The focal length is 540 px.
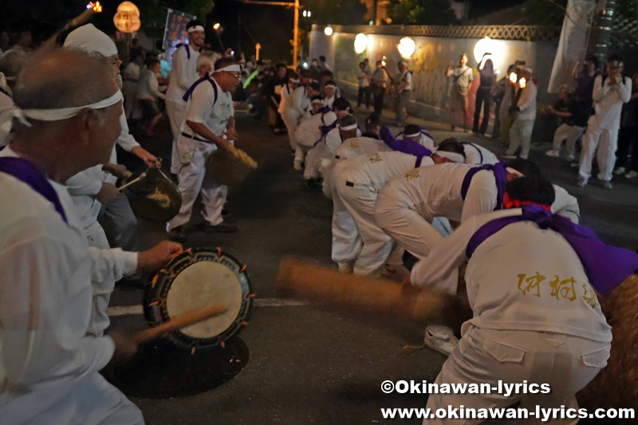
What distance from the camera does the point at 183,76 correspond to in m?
8.48

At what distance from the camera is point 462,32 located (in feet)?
58.7

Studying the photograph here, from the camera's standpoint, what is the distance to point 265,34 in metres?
42.2

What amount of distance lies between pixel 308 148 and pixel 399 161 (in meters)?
4.76

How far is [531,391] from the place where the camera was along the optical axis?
7.50 ft

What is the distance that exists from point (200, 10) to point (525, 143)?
1513 centimetres

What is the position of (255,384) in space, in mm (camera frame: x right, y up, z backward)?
(-417, -1132, -3551)

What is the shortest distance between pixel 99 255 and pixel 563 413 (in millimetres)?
2064

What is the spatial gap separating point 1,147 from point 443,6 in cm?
2632

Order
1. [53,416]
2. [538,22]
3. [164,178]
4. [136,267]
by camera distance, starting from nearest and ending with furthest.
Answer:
1. [53,416]
2. [136,267]
3. [164,178]
4. [538,22]

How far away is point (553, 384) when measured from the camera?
226 cm

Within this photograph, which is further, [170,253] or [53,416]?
[170,253]

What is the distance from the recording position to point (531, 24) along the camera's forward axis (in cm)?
1700

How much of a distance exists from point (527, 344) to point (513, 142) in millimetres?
11071

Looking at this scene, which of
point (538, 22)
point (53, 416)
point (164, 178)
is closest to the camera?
point (53, 416)

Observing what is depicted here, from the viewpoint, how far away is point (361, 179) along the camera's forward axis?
16.8 ft

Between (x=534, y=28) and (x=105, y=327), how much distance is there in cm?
1462

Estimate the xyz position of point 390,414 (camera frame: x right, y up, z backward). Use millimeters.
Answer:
(441, -1248, -3342)

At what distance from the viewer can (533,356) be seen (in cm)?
220

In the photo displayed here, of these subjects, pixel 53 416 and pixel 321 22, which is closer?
pixel 53 416

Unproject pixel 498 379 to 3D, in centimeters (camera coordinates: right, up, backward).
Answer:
(76, -70, -227)

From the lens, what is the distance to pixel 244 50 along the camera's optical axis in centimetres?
4225

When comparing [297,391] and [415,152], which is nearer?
[297,391]
